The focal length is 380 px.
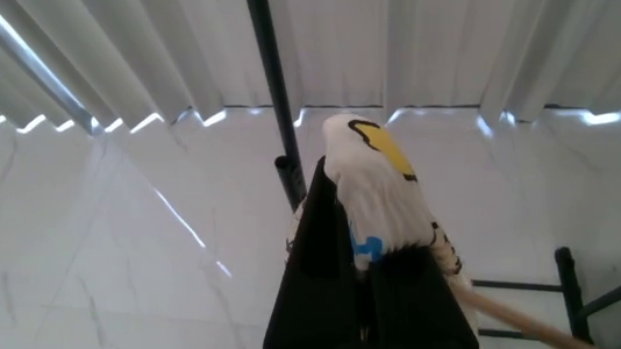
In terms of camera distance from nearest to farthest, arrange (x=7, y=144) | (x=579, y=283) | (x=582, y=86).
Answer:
(x=579, y=283), (x=582, y=86), (x=7, y=144)

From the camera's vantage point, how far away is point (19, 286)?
1.30m

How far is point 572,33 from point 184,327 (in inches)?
58.13

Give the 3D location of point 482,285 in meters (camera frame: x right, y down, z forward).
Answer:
(0.520, 0.338, 1.143)

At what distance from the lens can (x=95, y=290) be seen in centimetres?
127.2

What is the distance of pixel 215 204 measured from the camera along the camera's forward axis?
55.41 inches

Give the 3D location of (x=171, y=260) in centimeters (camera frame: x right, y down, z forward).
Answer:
(-47.9, 29.6, 130.6)

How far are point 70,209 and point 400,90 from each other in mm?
1339

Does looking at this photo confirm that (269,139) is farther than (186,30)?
Yes

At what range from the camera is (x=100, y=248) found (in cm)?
135.7

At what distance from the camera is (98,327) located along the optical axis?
3.939 ft

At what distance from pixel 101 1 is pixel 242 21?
0.44 meters

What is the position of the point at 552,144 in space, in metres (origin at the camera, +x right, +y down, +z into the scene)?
(0.894, -0.109, 1.381)

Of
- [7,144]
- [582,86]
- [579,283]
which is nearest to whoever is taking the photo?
[579,283]

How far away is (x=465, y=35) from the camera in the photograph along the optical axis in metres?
1.20

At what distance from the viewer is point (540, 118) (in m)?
1.44

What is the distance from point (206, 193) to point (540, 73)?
124.8 centimetres

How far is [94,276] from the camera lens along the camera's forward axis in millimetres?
1299

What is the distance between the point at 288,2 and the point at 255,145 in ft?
1.87

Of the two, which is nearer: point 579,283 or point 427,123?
point 579,283

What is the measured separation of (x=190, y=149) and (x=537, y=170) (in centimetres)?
132.1

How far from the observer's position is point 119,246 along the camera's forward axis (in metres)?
1.35
